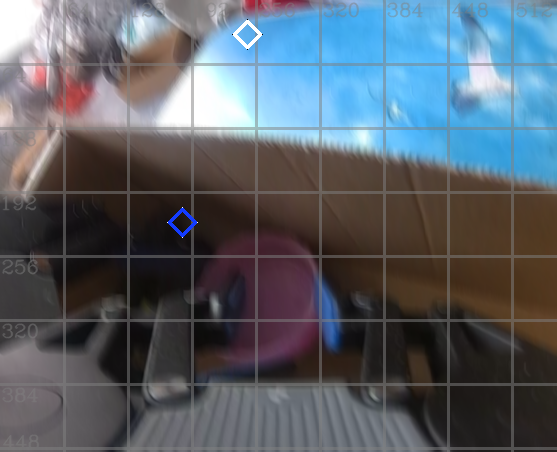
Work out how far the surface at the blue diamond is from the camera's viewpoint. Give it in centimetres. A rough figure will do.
Somewhere near 26 centimetres.
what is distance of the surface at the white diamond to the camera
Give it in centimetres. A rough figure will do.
35 centimetres or so.
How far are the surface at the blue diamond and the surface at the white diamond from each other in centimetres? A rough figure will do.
Somewhere around 21 centimetres.
